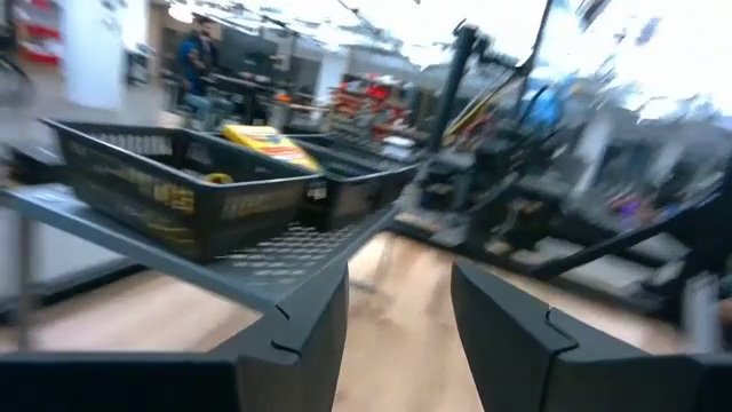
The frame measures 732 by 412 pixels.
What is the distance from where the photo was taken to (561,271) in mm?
710

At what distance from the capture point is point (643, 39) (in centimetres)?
204.1

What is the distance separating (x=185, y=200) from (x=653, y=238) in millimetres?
808

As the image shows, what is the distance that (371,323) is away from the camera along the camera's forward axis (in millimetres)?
450

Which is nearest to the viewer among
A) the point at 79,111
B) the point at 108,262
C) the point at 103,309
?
the point at 103,309

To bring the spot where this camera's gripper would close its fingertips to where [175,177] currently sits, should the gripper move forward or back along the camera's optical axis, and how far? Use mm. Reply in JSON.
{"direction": "forward", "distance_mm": 93}

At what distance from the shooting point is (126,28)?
425.2 cm

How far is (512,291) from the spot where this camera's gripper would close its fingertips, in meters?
0.034

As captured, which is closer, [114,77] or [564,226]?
[564,226]

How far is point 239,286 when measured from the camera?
209 mm

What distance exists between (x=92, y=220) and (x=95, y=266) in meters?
0.220

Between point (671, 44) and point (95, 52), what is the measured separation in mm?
5336

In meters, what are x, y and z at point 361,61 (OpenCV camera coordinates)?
(-0.088, -1.830, 4.577)

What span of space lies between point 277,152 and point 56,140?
17.0 cm

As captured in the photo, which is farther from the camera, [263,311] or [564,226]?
[564,226]

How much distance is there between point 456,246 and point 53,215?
2.163ft

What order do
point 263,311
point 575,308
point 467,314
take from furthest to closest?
point 575,308 → point 263,311 → point 467,314

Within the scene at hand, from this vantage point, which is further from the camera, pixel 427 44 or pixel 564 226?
pixel 427 44

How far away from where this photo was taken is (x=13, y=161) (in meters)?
2.556

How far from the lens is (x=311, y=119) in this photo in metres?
4.530

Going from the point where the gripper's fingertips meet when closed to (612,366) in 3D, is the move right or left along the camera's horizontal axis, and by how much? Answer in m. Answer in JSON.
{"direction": "right", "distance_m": 0.021}

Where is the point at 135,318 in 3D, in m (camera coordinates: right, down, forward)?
(-0.227, 0.107, 0.357)

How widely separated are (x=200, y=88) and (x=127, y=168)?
4296 millimetres

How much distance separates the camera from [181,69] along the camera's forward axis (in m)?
3.905

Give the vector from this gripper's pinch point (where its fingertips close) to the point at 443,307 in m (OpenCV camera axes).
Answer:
(0.096, 0.122, 0.422)

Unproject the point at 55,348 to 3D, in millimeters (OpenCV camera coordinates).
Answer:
(-260, 115, 304)

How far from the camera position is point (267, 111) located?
424.1 centimetres
